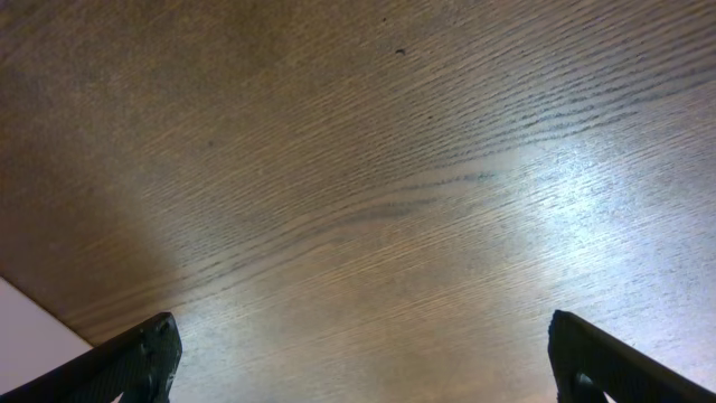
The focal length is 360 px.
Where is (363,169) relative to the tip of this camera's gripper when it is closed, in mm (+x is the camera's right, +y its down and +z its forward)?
(5, -52, 108)

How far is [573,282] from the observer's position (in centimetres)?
24.3

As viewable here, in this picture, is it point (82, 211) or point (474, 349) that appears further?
point (474, 349)

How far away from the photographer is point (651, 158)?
0.198 m

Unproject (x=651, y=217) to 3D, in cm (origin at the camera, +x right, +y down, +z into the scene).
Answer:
(18.0, 1.1, 21.7)

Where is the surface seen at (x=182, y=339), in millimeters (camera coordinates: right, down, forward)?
(-131, 106, 274)

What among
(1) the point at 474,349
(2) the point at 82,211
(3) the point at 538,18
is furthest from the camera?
(1) the point at 474,349

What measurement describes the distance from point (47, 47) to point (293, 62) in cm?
11.8

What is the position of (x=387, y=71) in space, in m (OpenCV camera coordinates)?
(0.016, -0.063, 0.177)

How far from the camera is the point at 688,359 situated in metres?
0.281

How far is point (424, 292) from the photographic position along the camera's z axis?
24.8 centimetres

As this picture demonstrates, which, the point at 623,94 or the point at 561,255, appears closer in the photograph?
the point at 623,94

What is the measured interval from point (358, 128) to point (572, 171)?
123 millimetres

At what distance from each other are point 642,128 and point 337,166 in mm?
163

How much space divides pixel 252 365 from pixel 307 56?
0.238 m

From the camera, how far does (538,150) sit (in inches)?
7.73

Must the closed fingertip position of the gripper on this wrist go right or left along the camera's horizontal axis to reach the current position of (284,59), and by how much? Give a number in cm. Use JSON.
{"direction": "left", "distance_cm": 3.3}

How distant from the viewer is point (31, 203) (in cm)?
21.5

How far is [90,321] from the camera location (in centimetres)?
26.5

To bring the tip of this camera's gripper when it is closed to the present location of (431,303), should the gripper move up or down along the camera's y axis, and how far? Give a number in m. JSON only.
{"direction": "down", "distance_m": 0.037}

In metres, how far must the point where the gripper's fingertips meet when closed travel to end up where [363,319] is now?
0.174

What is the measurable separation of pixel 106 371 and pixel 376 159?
15.4cm

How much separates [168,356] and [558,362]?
0.098 metres

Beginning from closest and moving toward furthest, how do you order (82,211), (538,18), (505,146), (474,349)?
1. (538,18)
2. (505,146)
3. (82,211)
4. (474,349)

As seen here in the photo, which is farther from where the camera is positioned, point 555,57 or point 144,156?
point 144,156

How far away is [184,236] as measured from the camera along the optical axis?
0.743ft

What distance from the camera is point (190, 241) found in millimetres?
228
